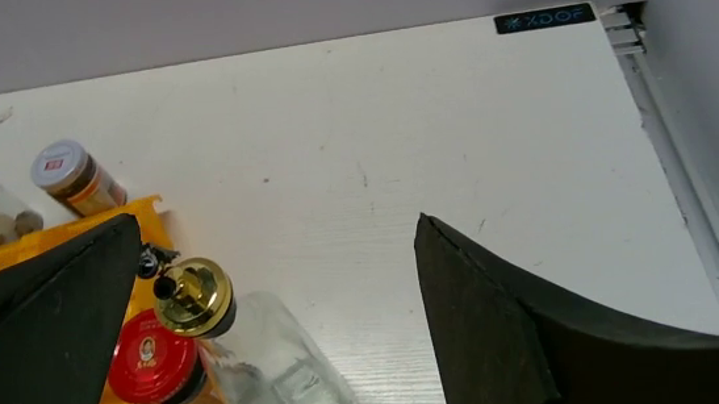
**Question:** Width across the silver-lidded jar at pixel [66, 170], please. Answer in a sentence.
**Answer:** The silver-lidded jar at pixel [66, 170] is approximately 5.5 cm in width.

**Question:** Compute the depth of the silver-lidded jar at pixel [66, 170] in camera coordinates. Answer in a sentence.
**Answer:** Along the camera's viewing axis, the silver-lidded jar at pixel [66, 170] is 54.0 cm out.

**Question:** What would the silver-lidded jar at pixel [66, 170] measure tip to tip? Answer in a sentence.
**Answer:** The estimated length of the silver-lidded jar at pixel [66, 170] is 9.2 cm.

